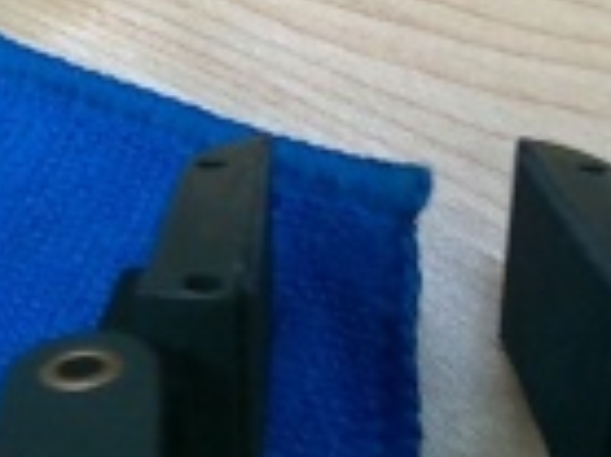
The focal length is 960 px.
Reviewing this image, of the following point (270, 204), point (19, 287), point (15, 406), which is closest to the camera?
point (15, 406)

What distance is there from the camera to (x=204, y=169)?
0.302 feet

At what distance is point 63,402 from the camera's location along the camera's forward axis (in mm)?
65

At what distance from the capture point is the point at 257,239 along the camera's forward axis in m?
0.079

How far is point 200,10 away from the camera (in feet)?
0.437

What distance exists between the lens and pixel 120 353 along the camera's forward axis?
2.77 inches

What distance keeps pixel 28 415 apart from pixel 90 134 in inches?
2.55

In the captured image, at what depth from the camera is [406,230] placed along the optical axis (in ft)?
0.368

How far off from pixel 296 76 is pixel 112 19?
0.028 meters

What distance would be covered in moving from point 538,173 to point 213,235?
0.031 m

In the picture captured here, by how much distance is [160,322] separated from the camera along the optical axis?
72mm

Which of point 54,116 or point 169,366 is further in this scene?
point 54,116

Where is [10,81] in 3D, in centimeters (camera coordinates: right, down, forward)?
(-3.9, -2.0, 12.7)

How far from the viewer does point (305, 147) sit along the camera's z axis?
12.1 centimetres

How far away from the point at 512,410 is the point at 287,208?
0.110 feet

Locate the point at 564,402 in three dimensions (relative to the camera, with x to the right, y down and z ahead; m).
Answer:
(0.022, 0.015, 0.081)

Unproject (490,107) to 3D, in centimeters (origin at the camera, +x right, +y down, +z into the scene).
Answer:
(2.4, -1.6, 12.4)

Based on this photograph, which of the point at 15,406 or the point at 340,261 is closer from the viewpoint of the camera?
the point at 15,406

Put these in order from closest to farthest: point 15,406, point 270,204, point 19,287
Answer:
point 15,406, point 270,204, point 19,287

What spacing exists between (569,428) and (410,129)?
53 mm

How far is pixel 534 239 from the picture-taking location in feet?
0.288

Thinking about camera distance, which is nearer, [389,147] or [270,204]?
[270,204]
